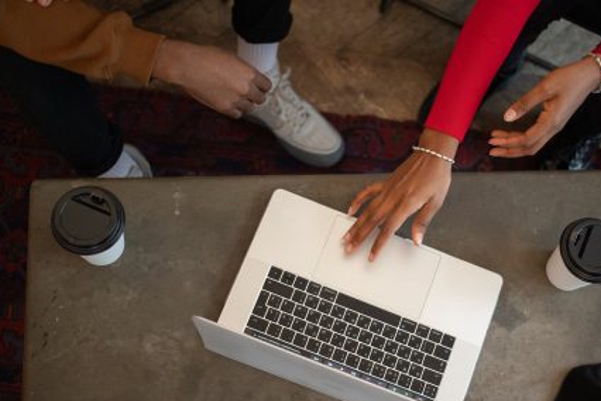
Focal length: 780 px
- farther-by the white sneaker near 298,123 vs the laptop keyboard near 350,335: 63.9 centimeters
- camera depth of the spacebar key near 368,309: 104.6 centimeters
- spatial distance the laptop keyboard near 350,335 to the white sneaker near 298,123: 76.0 centimeters
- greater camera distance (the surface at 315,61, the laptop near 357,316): the surface at 315,61
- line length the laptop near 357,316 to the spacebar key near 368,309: 1.8 centimeters
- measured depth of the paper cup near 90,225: 98.2 centimeters
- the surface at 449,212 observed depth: 111.5 centimeters
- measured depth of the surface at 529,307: 108.6 centimeters
